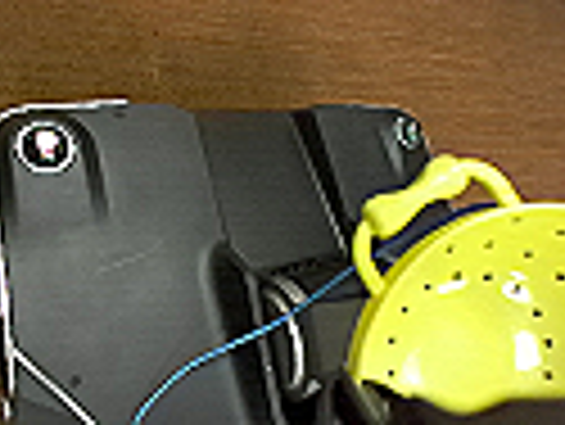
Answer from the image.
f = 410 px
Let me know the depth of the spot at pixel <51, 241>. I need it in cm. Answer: 40
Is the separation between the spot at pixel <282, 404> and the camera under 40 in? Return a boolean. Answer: True
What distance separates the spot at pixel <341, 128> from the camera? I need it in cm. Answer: 64
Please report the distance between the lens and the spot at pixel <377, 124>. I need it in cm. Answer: 68
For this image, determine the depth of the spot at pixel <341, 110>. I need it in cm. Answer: 65
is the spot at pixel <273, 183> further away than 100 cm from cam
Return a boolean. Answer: False
